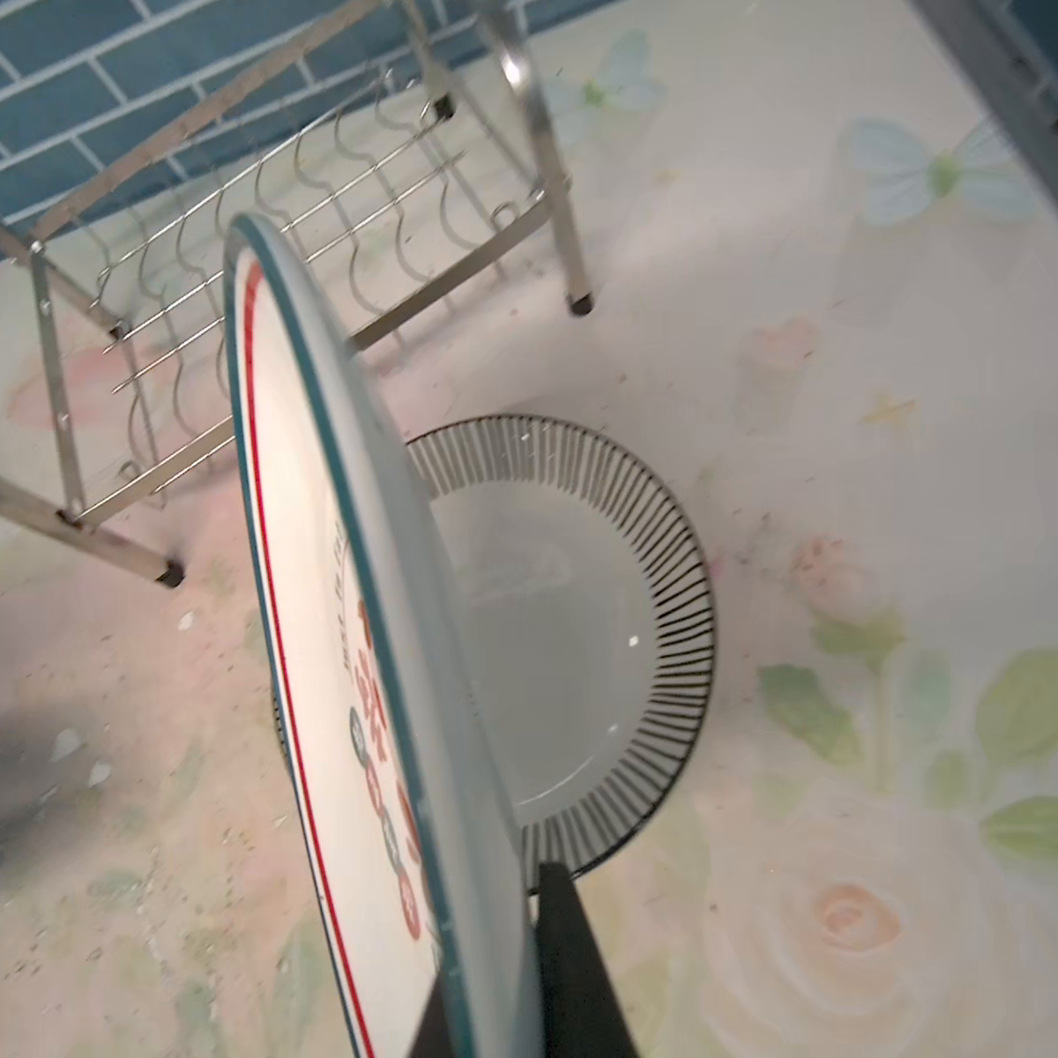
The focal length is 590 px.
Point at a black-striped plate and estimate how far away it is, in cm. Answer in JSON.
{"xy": [571, 541], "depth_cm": 29.7}
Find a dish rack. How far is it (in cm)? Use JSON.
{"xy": [395, 182], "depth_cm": 46.7}
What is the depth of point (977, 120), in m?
0.359
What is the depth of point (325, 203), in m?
0.480
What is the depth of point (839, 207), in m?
0.360
